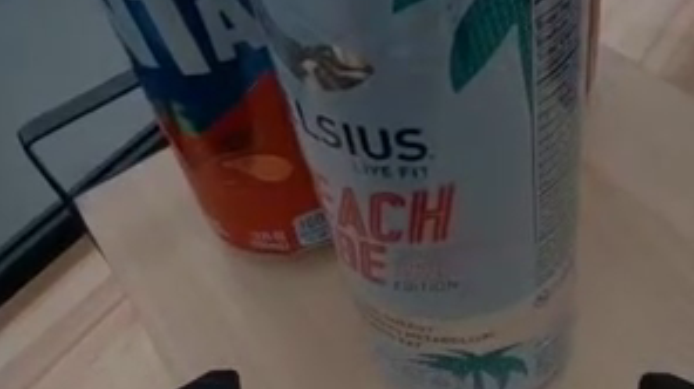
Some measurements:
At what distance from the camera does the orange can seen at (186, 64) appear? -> I'd say 18.7 centimetres.
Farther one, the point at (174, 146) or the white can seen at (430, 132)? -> The point at (174, 146), it's more distant.
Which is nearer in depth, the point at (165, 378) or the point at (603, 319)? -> The closer one is the point at (603, 319).
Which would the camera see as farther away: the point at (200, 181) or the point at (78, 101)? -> The point at (78, 101) is farther.
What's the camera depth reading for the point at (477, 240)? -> Estimated at 14.0 centimetres.
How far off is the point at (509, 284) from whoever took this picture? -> Somewhere near 15.2 centimetres.
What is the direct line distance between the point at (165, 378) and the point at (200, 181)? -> Looks like 20.7 centimetres.
